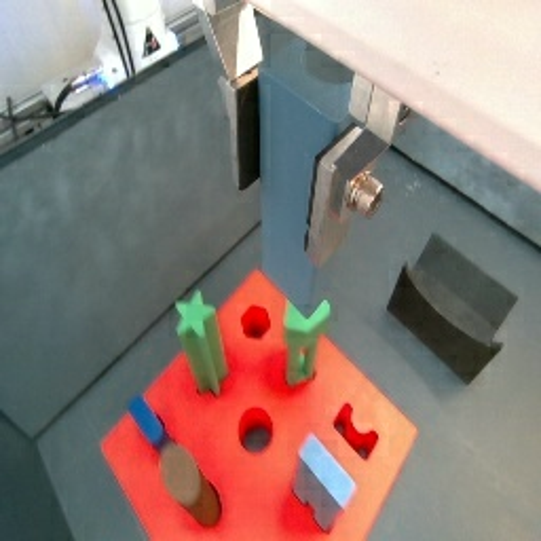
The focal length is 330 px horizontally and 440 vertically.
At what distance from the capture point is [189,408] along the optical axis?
0.349 metres

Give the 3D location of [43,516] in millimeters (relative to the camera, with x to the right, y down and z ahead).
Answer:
(-220, 182, 327)

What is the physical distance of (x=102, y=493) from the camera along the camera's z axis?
35.9 centimetres

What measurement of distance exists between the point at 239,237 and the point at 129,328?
0.184 meters

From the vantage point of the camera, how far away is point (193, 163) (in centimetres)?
46.6

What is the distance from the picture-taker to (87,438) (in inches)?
15.20

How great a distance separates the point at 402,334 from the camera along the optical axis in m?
0.438

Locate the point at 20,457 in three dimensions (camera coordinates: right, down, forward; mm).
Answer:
(-260, 148, 350)

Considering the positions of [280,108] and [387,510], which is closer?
[280,108]

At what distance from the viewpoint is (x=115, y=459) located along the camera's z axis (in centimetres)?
32.6

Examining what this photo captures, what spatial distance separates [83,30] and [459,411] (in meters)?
0.988

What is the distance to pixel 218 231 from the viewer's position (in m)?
0.490

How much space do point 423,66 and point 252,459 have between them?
1.022 feet

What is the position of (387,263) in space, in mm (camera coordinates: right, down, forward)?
(184, -11, 492)

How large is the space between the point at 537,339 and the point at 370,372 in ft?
0.746

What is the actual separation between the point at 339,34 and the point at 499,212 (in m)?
0.561

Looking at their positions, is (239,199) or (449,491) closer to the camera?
(449,491)

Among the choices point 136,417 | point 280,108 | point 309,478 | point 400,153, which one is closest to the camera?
point 280,108

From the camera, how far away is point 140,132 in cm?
43.0

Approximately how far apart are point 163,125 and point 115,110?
0.199 feet

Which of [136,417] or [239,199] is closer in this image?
[136,417]

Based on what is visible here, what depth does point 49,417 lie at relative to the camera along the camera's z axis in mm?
390

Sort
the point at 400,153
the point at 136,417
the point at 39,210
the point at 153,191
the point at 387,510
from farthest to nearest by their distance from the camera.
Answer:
the point at 400,153 → the point at 153,191 → the point at 39,210 → the point at 387,510 → the point at 136,417
